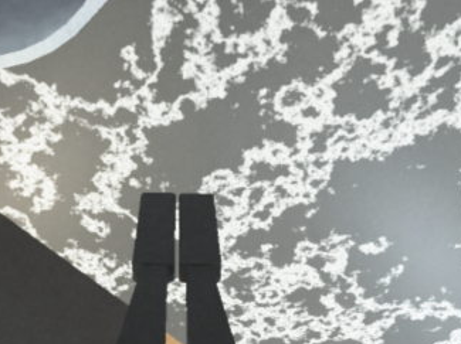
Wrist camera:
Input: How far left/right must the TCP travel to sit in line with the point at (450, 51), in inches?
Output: 5.4 inches right
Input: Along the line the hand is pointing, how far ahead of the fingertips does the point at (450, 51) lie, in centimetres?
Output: 10.3 centimetres
